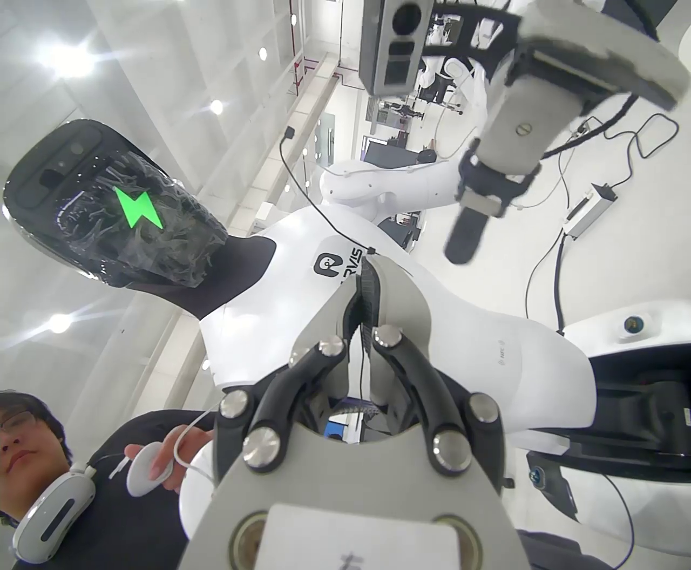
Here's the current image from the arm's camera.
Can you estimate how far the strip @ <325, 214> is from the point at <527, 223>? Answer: about 186.6 cm
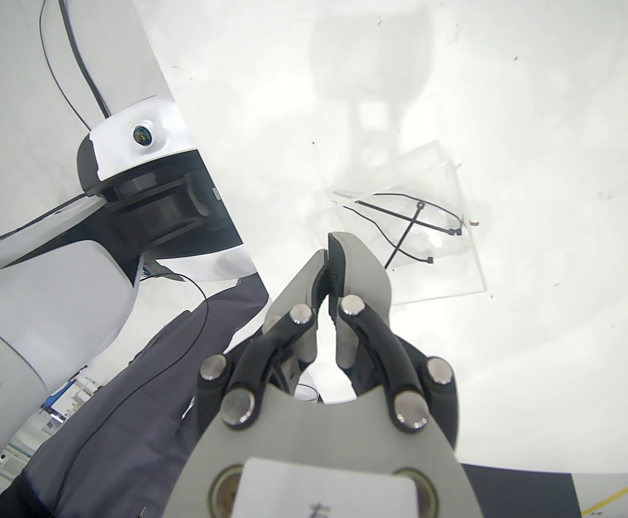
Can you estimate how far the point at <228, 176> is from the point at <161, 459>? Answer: about 69.8 cm
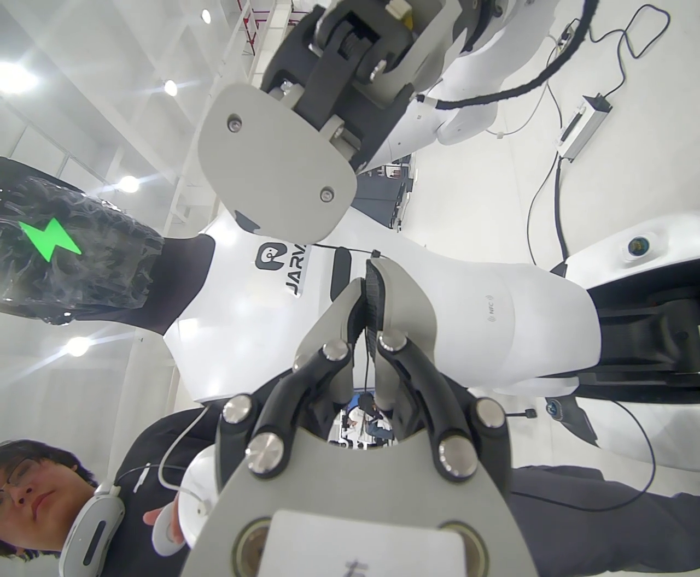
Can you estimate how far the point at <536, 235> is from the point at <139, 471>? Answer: about 185.8 cm
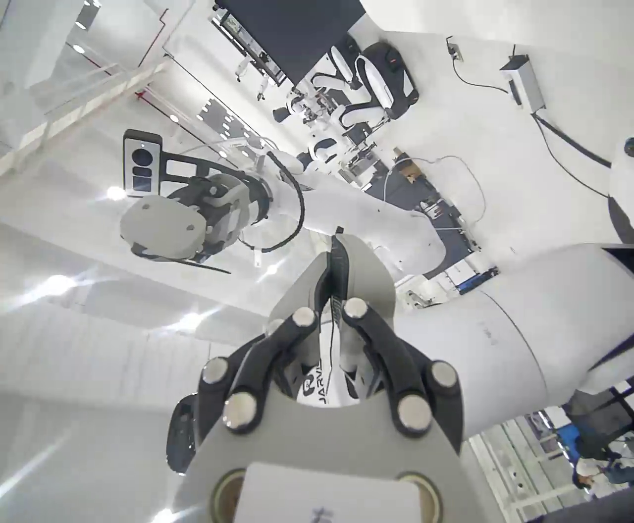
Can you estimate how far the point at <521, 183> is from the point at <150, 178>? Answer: about 220.9 cm
